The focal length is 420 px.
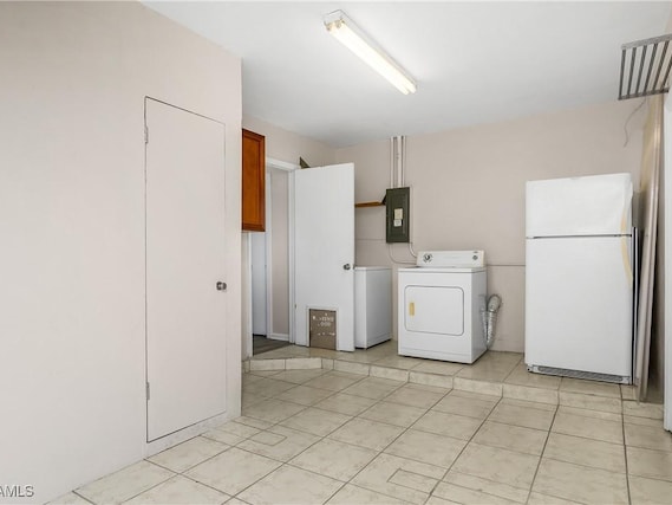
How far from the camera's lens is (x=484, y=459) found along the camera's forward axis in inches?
93.0

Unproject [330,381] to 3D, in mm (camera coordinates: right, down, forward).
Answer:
(-55, 1185, 3859)

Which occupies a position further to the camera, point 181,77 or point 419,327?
point 419,327

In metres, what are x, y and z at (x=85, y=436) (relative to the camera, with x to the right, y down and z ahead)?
(-1.26, 0.92, 2.08)

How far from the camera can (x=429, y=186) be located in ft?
16.2

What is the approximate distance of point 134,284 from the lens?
2.33 metres

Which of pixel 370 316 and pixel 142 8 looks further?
pixel 370 316

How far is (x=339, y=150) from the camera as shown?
560 centimetres

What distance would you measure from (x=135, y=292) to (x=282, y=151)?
2852 mm

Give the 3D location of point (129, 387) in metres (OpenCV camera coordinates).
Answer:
(-1.14, 0.74, 2.29)

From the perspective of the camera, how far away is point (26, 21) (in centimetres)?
189

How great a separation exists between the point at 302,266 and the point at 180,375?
250 cm

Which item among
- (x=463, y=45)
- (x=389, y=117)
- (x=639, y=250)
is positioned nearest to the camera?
(x=463, y=45)

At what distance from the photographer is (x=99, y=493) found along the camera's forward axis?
2002 millimetres

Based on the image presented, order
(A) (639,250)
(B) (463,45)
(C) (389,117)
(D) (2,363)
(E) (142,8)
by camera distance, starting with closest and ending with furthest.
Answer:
(D) (2,363), (E) (142,8), (B) (463,45), (A) (639,250), (C) (389,117)

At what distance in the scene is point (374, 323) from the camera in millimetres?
4789

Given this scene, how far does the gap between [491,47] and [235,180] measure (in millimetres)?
2016

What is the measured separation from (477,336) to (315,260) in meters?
1.91

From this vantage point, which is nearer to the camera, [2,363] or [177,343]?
[2,363]

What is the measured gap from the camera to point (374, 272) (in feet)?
15.7

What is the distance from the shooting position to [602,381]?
3449mm

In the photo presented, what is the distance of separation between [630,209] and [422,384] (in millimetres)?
2192

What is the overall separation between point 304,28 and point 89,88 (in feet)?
4.34
